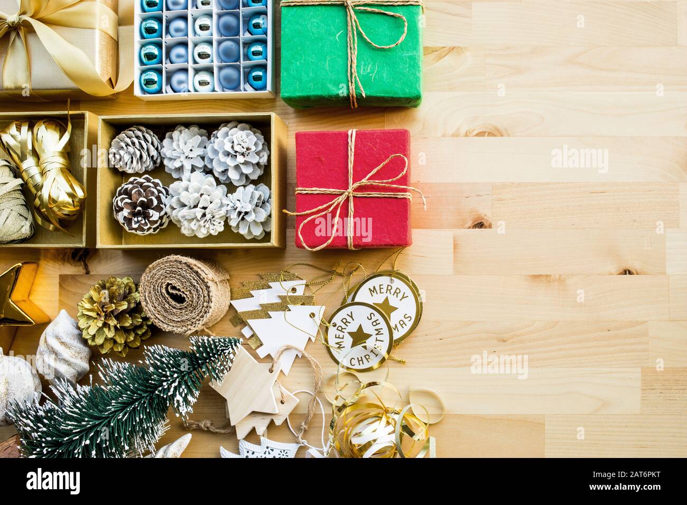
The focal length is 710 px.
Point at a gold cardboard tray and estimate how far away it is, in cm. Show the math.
Position in the image: (172, 231)
Edges: (98, 192), (285, 174)
Size in the image = sqrt((285 - 98)^2 + (192 - 174)^2) = 188 px
Real size ≈ 19.1 cm
Distance from the camera = focal length * real size / size in the image = 710 * 19.1 / 188 = 72.1 cm
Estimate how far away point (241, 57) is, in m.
0.706
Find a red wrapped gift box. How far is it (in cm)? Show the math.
Position in the image: (335, 176)
Edges: (350, 132), (356, 248)
Size in the image = sqrt((356 - 350)^2 + (248 - 132)^2) = 116 px
Real size ≈ 11.2 cm
Distance from the camera = focal length * real size / size in the image = 710 * 11.2 / 116 = 68.6 cm
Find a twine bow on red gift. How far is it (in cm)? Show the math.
Position in the image: (352, 196)
Edges: (298, 227), (407, 164)
Size in the image = sqrt((407 - 298)^2 + (227 - 164)^2) = 126 px
Real size ≈ 12.1 cm
Distance from the camera = focal length * real size / size in the image = 710 * 12.1 / 126 = 68.2 cm
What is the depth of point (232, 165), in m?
0.700
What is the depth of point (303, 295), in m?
0.732
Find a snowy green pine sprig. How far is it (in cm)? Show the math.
Position in the image: (123, 402)
Edges: (20, 446), (240, 340)
Size in the image = sqrt((240 - 20)^2 + (446 - 340)^2) = 244 px
Real size ≈ 23.3 cm
Distance from the camera = focal length * real size / size in the image = 710 * 23.3 / 244 = 67.8 cm
